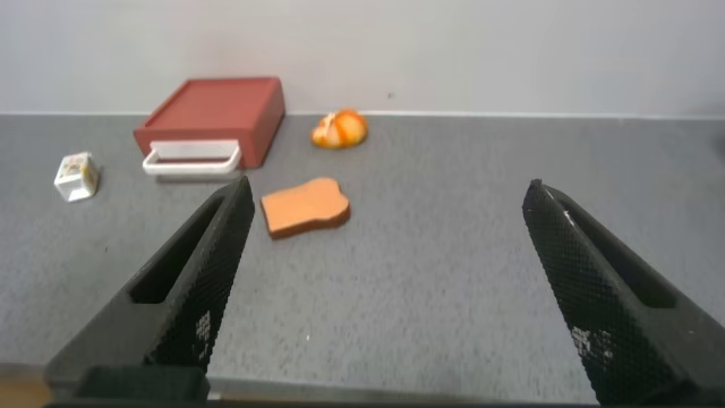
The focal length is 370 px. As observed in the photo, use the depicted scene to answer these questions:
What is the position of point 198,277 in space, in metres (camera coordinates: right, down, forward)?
(-0.034, 0.015, 0.078)

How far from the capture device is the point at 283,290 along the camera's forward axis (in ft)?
1.45

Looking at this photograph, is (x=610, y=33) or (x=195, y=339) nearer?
(x=195, y=339)

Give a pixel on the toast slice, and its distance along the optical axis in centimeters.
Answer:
(303, 206), 52.1 centimeters

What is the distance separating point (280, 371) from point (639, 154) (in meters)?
0.67

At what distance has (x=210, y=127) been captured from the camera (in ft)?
1.92

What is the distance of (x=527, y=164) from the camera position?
617 mm

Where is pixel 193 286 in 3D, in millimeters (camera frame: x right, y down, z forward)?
(-35, 16, 76)

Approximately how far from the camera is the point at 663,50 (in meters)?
0.65

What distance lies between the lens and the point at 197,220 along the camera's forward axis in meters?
0.09

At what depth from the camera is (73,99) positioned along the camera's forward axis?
81.1 centimetres

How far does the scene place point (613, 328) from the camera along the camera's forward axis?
0.253 feet

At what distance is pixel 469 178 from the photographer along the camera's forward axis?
1.943ft

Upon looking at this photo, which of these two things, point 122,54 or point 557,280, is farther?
point 122,54

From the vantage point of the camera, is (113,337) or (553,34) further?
(553,34)

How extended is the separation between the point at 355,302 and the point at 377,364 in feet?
0.26

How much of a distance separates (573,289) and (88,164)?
2.378 ft

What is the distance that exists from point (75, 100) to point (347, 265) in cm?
77.6
